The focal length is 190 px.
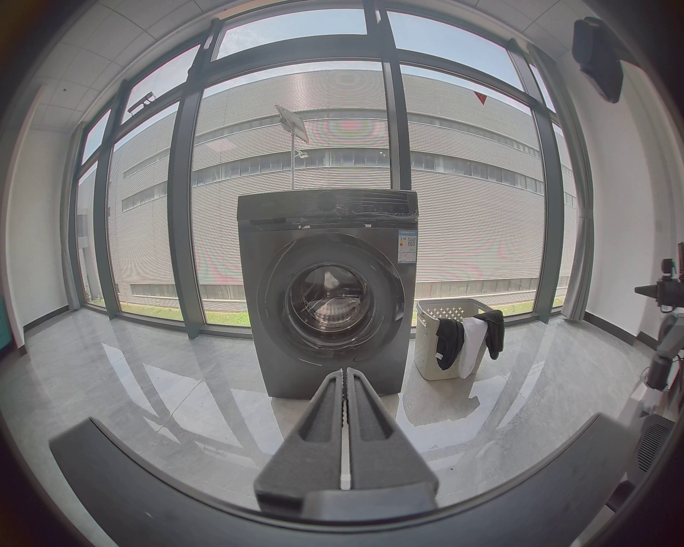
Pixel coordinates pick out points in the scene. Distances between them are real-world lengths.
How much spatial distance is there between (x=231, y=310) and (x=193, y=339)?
0.38 m

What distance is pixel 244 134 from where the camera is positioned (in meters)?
0.98

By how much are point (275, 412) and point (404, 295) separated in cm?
70.1

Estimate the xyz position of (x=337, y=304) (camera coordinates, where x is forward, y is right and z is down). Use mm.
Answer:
(672, -13, 112)

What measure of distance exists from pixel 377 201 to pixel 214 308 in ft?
4.49

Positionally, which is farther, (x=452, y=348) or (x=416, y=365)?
(x=416, y=365)

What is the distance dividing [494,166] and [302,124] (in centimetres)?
136.7

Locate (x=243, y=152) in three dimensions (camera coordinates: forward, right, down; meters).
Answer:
(1.006, -0.650, -0.811)

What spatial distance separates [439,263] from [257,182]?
1.29m

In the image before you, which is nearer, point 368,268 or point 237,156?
point 368,268

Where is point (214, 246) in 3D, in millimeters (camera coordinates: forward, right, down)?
(1133, -884, -193)

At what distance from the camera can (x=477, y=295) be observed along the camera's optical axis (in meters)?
1.18

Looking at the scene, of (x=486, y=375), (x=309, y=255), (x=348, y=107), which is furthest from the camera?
(x=348, y=107)

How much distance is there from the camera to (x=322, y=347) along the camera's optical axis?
640 mm

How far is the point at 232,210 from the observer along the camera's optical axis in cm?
108.6

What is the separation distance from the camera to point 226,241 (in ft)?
3.70

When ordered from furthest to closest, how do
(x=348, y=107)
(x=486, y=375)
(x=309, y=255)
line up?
1. (x=348, y=107)
2. (x=486, y=375)
3. (x=309, y=255)

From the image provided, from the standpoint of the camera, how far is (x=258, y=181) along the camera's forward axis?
1050 millimetres

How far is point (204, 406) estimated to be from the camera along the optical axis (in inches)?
23.34

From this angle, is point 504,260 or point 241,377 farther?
point 504,260

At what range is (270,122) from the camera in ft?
3.17

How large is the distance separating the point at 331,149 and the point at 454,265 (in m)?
1.09

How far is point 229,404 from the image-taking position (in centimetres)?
63.1
